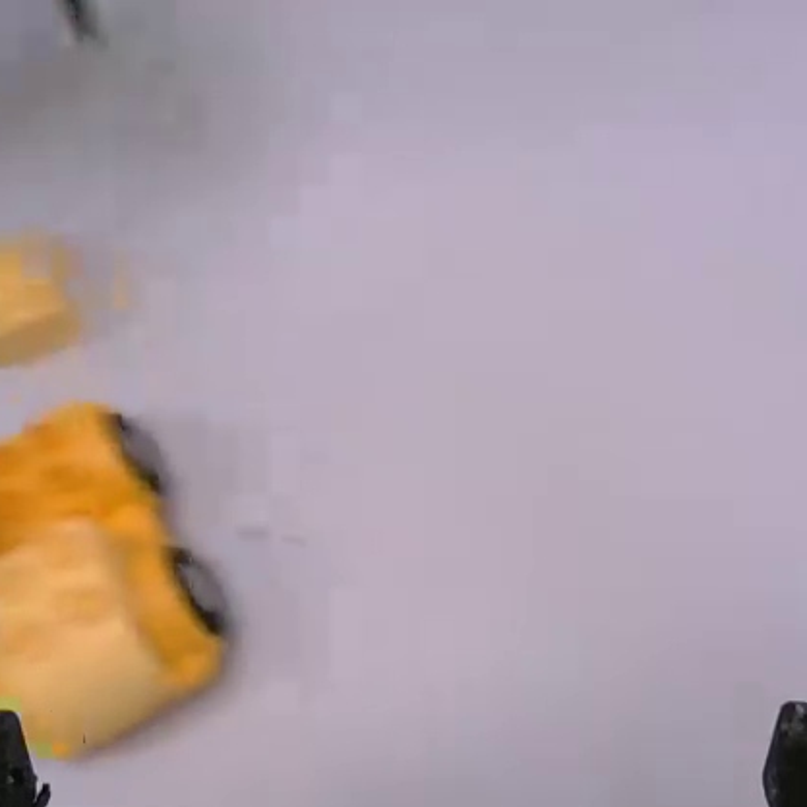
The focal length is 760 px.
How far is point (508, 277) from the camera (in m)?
0.248
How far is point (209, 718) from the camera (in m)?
0.207
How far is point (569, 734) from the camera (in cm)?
19.5
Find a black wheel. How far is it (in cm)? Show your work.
Position in the image: (196, 581)
Opposite edges: (175, 548), (227, 627)
Size in the image = √((227 − 175)² + (627 − 548)²) = 95 px
True size ≈ 2.7 cm
Distance = focal length × true size ÷ size in the image = 760 × 2.7 ÷ 95 = 21.6 cm
